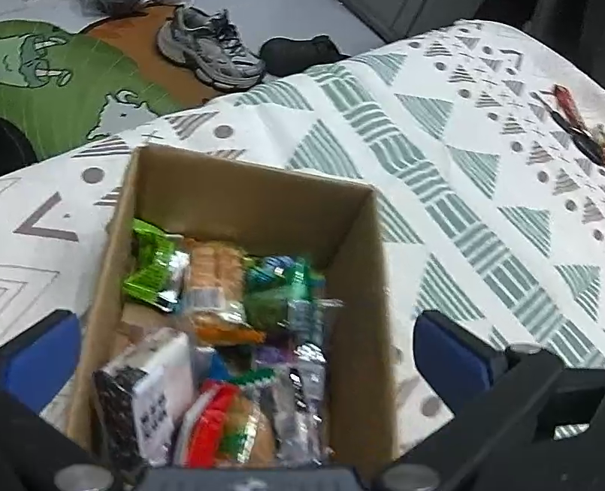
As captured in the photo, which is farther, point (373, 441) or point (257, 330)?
point (257, 330)

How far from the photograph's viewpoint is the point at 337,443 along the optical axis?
328mm

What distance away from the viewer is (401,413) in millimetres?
375

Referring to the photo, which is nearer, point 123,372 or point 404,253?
point 123,372

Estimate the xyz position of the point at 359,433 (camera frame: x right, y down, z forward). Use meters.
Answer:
(0.033, 0.106, 0.301)

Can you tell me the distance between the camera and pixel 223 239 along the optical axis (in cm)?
38.6

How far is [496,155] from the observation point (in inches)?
23.06

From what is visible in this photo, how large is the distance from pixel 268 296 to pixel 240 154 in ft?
0.568

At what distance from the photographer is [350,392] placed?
32.6 centimetres

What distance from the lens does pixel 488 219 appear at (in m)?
0.525

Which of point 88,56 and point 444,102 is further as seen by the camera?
point 88,56

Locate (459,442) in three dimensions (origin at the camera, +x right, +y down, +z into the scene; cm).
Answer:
(2.2, 2.8, 7.3)

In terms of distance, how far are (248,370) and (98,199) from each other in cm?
17.0

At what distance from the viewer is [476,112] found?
61.9 cm

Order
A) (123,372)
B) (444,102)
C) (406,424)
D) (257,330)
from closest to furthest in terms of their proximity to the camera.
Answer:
(123,372) < (257,330) < (406,424) < (444,102)

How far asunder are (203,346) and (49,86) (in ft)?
3.002

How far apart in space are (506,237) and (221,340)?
319mm

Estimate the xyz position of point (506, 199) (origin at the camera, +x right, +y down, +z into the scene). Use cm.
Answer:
(21.2, -4.4, 55.1)

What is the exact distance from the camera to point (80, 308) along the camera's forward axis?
1.119 ft

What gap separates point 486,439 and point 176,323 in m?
0.255

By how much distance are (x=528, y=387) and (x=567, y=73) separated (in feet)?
2.600

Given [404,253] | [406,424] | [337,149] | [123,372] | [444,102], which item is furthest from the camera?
[444,102]

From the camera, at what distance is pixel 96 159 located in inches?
16.00
